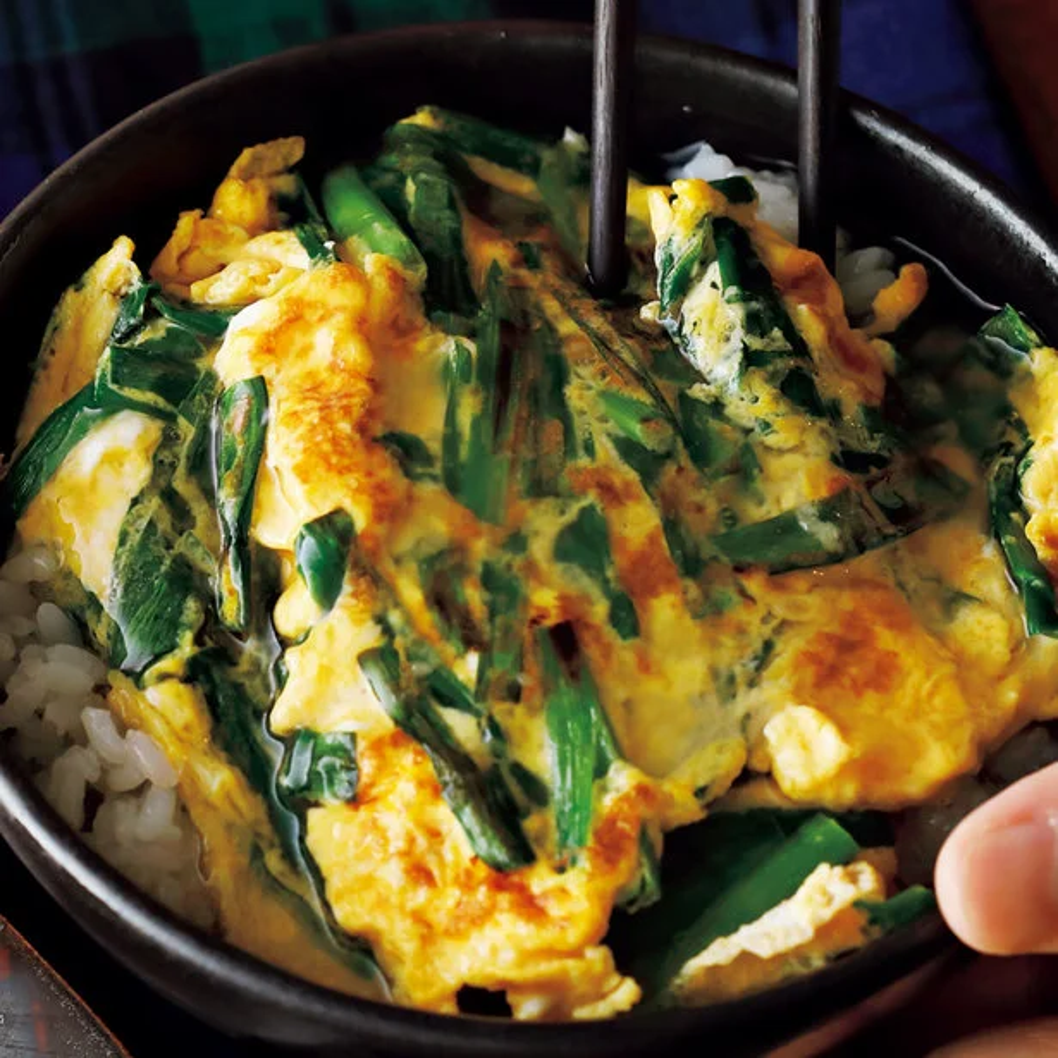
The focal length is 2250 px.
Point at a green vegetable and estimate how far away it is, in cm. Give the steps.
Pixel: (270, 785)
Edge pixels: (215, 647), (384, 988)
Size in the image = sqrt((384 - 215)^2 + (988 - 647)^2) = 381 px
True size: about 5.1 cm
Depth = focal length * true size / size in the image = 2250 * 5.1 / 381 = 30.1 cm
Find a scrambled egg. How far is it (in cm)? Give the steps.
Pixel: (787, 936)
Edge pixels: (682, 996), (885, 879)
Size in the image = sqrt((885 - 682)^2 + (996 - 879)^2) = 234 px
True size: about 2.9 cm
Depth = focal length * true size / size in the image = 2250 * 2.9 / 234 = 27.9 cm
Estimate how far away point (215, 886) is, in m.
0.296
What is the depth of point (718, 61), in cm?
36.7
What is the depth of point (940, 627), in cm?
31.6
